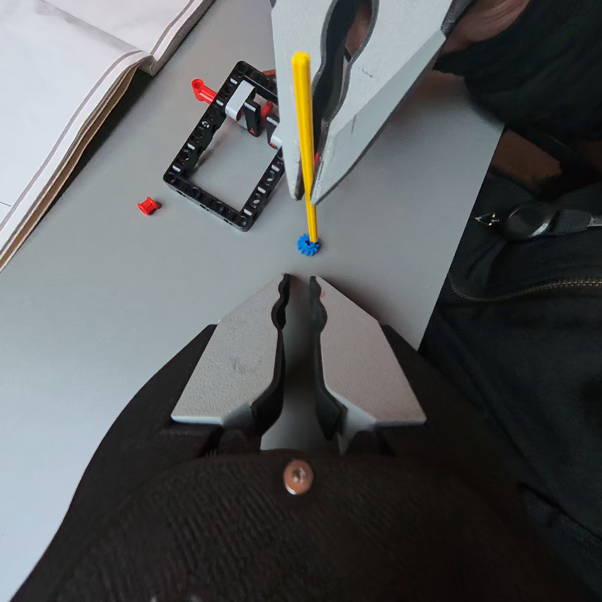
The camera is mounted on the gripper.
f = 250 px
**depth of the point at (379, 296)
(in inches)**
around 6.5 inches

**What distance is there between the point at (379, 296) and the point at (63, 136), in inches?**
around 8.0 inches

**Checking: how far is the point at (497, 29) from my camera right now, in inches?**
around 5.3 inches

**From this vantage point, how far off is the point at (251, 496), in inches?**
around 1.9 inches

